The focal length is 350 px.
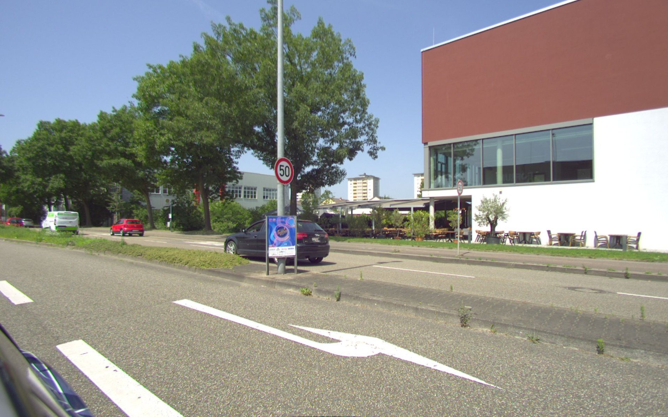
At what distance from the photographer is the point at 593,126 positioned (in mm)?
19754

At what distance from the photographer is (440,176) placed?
32683 mm

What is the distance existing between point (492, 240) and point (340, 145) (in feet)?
33.0

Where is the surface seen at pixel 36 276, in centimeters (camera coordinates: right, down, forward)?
(-731, 168, 867)

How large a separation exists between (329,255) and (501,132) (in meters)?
18.7

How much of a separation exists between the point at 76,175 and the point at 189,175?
3468 centimetres

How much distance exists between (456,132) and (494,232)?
27.9 ft

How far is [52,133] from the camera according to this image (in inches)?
2138

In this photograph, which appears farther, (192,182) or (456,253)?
(192,182)

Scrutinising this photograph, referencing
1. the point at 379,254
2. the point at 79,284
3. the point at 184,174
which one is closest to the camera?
the point at 79,284

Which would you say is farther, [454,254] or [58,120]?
[58,120]

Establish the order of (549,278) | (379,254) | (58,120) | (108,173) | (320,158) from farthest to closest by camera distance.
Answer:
(58,120)
(108,173)
(320,158)
(379,254)
(549,278)

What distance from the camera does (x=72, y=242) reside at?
53.5 ft

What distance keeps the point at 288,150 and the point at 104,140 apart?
2266 cm

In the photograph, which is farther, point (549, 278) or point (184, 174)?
point (184, 174)

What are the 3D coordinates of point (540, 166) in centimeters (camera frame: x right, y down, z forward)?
(2052, -389, 3373)

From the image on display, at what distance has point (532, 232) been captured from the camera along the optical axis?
21452 mm

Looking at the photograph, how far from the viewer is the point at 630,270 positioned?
1001 cm

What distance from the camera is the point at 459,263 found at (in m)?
13.0

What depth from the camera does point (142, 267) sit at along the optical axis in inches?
388

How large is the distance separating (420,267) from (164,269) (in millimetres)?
7596

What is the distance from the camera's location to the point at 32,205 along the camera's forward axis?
3097 inches

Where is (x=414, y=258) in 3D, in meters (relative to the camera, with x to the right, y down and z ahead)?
(3.52, 2.05, 14.30)
